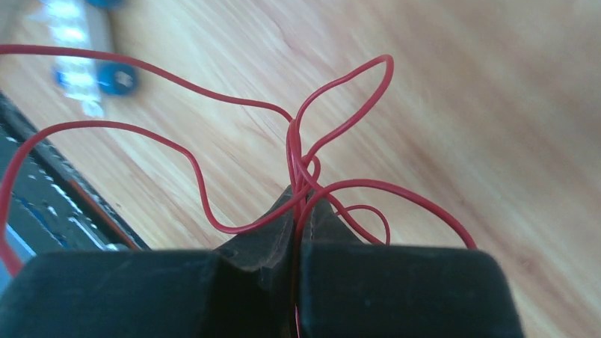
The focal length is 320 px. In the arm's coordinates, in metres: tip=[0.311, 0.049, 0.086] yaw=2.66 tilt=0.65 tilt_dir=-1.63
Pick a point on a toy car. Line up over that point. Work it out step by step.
Toy car: pixel (78, 1)
Spot straight below the gripper: (339, 152)
Error right in the image ~ -0.183 m
Error up in the image ~ 0.102 m
Image right, in the arm's axes = (cos(yaw), sin(yaw)) = (cos(2.66), sin(2.66)) = (-0.886, 0.463)
Image up, in the arm's axes = (-sin(yaw), cos(yaw)) = (-0.463, -0.886)
Move = error right * image right + error up * image up = -0.183 * (-0.886, 0.463) + 0.102 * (-0.463, -0.886) = (0.115, -0.175) m
New position = tip + move = (0.311, 0.049) + (0.115, -0.175) = (0.426, -0.126) m
Length of the move = sqrt(0.115**2 + (-0.175)**2) = 0.209 m
Lined up to begin with (within 0.02 m)? 0.209 >= 0.02, so no
